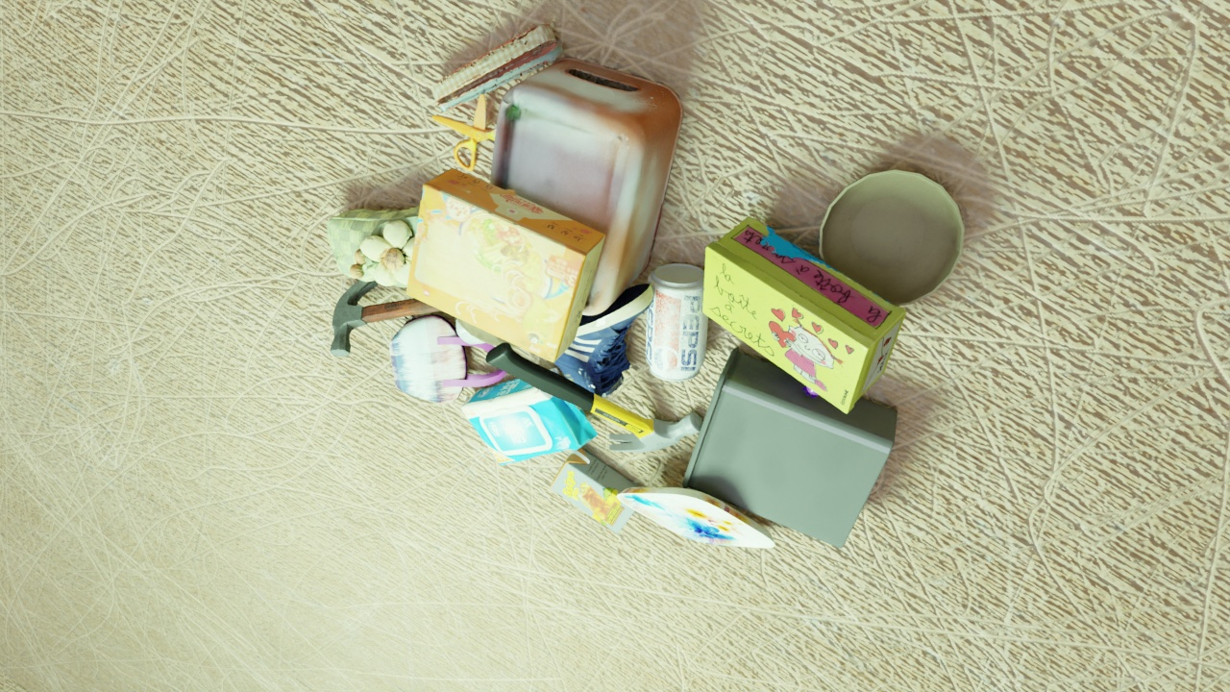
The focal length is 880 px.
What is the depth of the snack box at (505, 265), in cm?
98.1
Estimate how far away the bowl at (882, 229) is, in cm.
98.4
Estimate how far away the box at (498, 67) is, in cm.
107.2
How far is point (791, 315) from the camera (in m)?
0.960
